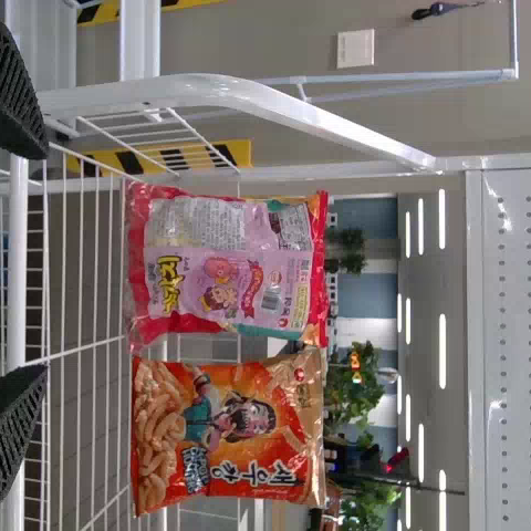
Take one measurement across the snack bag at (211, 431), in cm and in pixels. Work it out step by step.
Real size ≈ 20.2 cm
Endpoints: (133, 435), (322, 426)
Size in pixels = √((322 − 133)² + (435 − 426)²) = 189 px
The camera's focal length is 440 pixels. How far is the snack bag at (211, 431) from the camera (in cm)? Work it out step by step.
Depth = focal length × real size / size in pixels = 440 × 20.2 / 189 = 47.0 cm
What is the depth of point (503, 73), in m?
1.130
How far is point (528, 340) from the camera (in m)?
0.430
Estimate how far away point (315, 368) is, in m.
0.472
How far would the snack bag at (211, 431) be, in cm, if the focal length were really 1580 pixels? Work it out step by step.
Depth = focal length × real size / size in pixels = 1580 × 20.2 / 189 = 168.9 cm
